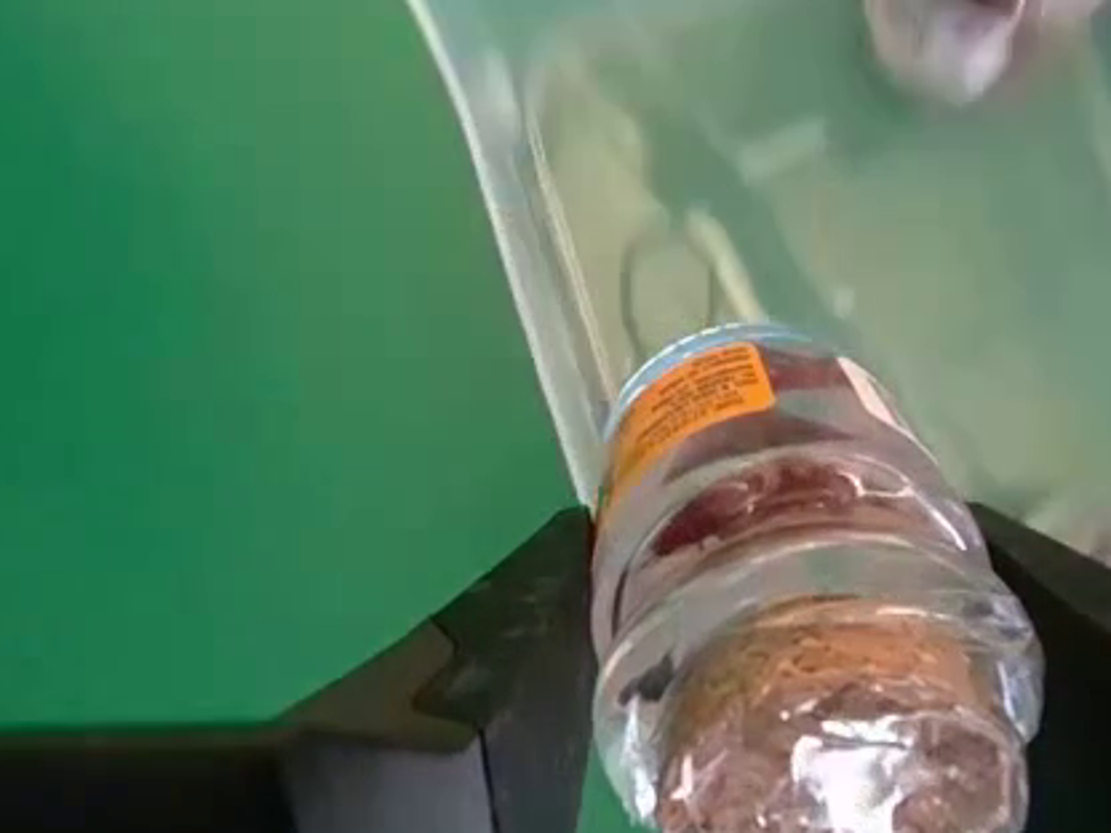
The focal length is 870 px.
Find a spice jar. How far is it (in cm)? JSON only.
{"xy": [818, 695], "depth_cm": 6.8}
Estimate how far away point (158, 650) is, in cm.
16.4
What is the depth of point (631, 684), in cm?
7.5
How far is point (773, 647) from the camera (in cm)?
7.0
